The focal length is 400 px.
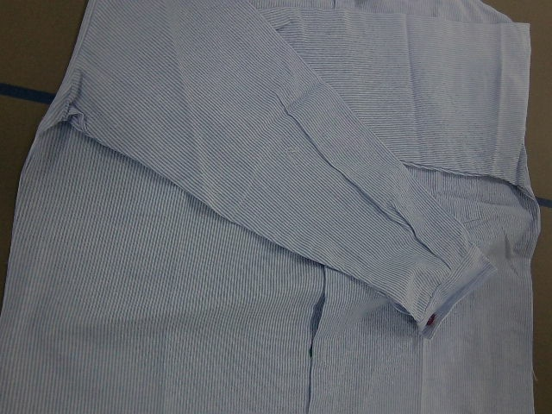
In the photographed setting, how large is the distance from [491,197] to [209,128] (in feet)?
1.123

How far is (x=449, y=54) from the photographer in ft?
1.594

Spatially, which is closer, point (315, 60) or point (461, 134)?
point (315, 60)

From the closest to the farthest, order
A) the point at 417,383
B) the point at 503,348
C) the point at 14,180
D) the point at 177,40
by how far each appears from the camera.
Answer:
the point at 14,180 → the point at 177,40 → the point at 417,383 → the point at 503,348

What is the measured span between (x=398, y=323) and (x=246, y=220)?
19.4 centimetres

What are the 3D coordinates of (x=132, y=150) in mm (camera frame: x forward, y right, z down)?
(349, -125, -51)

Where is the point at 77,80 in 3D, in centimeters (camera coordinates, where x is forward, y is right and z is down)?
(34.3, -17.0, -11.0)

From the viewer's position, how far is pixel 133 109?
13.94 inches

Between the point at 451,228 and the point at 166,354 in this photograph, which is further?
the point at 451,228

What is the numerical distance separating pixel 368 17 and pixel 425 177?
0.192 m

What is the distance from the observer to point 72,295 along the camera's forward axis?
1.054 feet

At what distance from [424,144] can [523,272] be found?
0.648ft

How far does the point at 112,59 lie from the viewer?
0.355 metres

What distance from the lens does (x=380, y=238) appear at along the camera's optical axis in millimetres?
413

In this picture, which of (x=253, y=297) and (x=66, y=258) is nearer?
(x=66, y=258)

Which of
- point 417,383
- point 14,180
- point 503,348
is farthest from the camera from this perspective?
point 503,348

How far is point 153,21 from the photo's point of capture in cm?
37.1

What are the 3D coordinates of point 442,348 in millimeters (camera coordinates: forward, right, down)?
(430, 178, 150)

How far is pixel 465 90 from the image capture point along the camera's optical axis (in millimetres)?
487

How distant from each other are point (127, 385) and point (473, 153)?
0.439m

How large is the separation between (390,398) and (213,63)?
0.374 metres

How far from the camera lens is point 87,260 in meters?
0.331

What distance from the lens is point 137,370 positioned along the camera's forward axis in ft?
1.083
